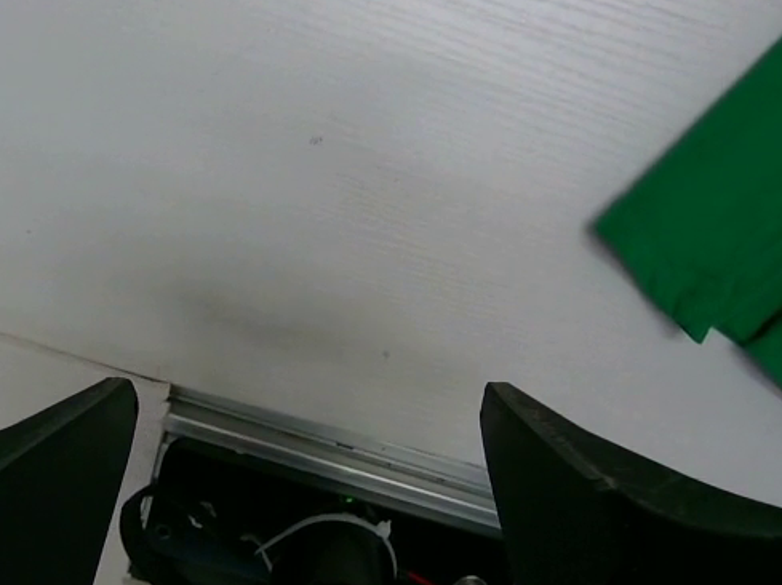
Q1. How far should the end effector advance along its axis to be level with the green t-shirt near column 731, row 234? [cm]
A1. 12.2 centimeters

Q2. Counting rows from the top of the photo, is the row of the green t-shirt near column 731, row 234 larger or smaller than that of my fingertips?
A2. smaller

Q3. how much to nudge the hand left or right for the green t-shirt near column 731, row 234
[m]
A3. 0.181 meters to the right

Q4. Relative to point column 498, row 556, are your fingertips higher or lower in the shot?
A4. higher

